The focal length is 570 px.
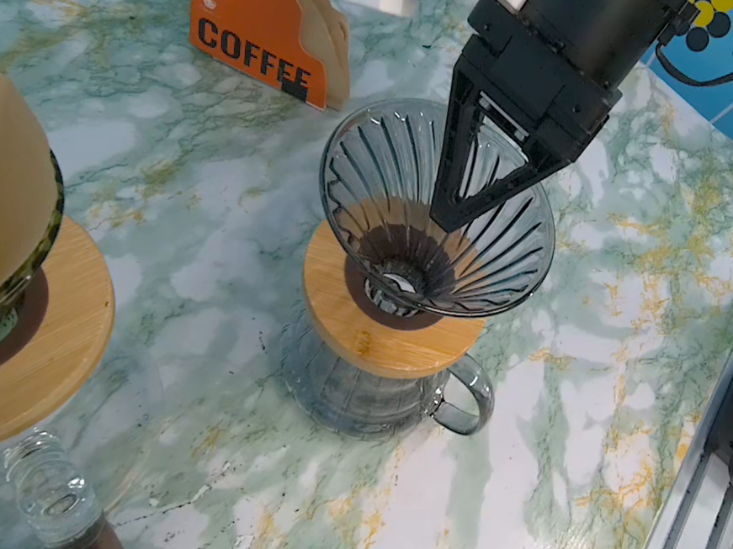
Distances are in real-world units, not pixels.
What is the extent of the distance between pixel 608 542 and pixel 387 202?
10.42 inches

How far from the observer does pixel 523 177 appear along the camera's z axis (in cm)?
24.8

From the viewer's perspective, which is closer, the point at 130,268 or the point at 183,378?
the point at 183,378

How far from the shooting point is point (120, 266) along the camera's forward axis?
15.54 inches

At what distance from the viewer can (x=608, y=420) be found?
1.318 feet

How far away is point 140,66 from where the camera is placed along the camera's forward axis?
472 millimetres

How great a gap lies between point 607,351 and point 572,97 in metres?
0.283

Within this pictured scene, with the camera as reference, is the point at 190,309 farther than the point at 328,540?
Yes

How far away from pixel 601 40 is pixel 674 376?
1.047 ft

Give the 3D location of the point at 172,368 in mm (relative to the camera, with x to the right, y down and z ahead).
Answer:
(-110, 52, 369)

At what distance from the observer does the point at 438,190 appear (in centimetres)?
28.0

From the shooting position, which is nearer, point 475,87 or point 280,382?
point 475,87

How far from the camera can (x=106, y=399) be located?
35.5 cm

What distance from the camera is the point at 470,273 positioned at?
0.296m

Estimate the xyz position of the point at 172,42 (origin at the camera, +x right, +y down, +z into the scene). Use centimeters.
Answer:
(-14.5, -17.2, 48.9)

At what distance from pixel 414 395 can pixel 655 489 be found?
0.206 meters

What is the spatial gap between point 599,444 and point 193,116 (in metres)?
0.381

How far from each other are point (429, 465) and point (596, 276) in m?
0.219

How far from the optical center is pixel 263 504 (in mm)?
341

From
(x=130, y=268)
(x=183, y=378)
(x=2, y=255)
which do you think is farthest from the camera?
(x=130, y=268)

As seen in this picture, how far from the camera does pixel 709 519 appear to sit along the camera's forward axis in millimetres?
379

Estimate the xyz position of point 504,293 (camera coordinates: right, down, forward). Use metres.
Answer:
(0.071, 0.009, 0.275)

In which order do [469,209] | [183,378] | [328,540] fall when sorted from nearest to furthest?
1. [469,209]
2. [328,540]
3. [183,378]
